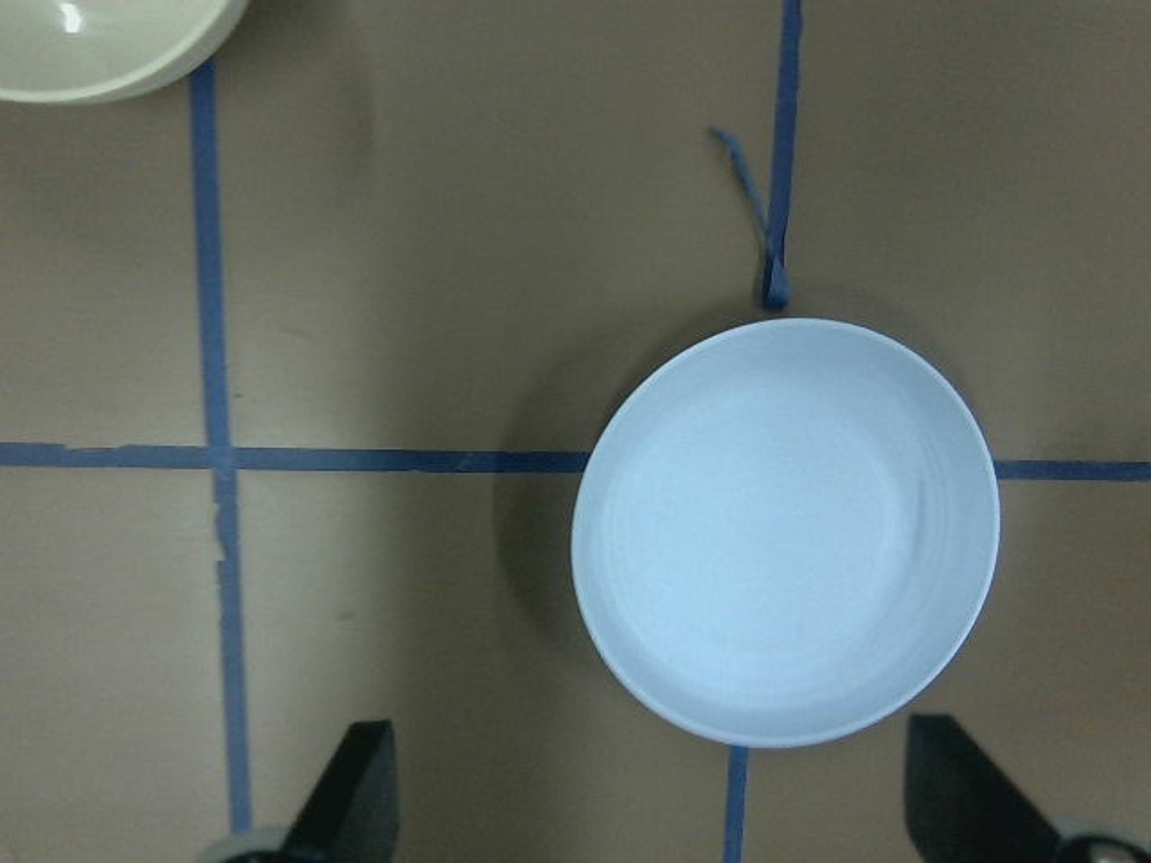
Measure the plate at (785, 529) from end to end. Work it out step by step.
Real size ≈ 21.9 cm
Endpoints: (785, 320), (785, 745)
Size in the image = 745 − 320 = 425 px
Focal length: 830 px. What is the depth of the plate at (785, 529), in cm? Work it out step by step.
Distance from the camera = focal length × real size ÷ size in the image = 830 × 21.9 ÷ 425 = 42.8 cm
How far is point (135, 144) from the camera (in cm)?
42.3
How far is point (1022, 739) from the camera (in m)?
0.488
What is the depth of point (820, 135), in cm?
42.9
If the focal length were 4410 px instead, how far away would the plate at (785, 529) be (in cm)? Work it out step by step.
Distance from the camera = focal length × real size ÷ size in the image = 4410 × 21.9 ÷ 425 = 227.2 cm
